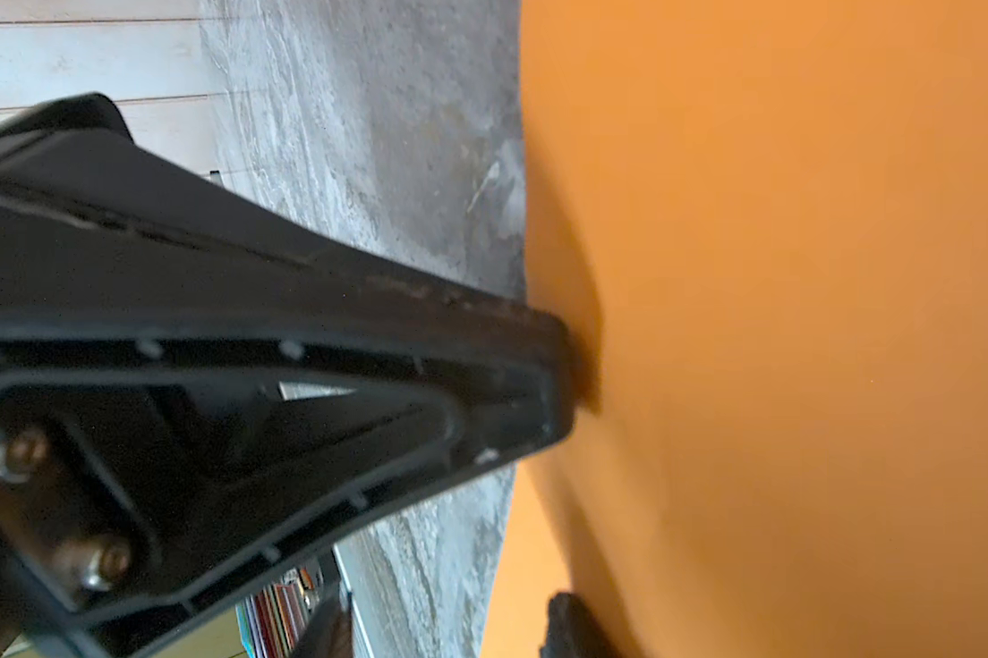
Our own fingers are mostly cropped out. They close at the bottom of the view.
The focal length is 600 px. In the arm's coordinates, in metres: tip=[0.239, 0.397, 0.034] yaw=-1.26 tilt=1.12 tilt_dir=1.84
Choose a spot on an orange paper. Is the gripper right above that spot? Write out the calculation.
Orange paper: pixel (929, 228)
Going straight down, the gripper lands at: (555, 588)
Error right in the image ≈ 0.037 m
Error up in the image ≈ 0.072 m
Image right, in the arm's axes = (cos(yaw), sin(yaw)) = (cos(-1.26), sin(-1.26)) = (0.306, -0.952)
Image up, in the arm's axes = (-sin(yaw), cos(yaw)) = (0.952, 0.306)
Move = error right × image right + error up × image up = 0.037 × (0.306, -0.952) + 0.072 × (0.952, 0.306) = (0.080, -0.013) m
Target = tip + move = (0.239, 0.397) + (0.080, -0.013) = (0.319, 0.384) m
Length of the move = √(0.080² + (-0.013)²) = 0.081 m
Lined up (within 0.02 m)? 0.081 ≥ 0.02, so no
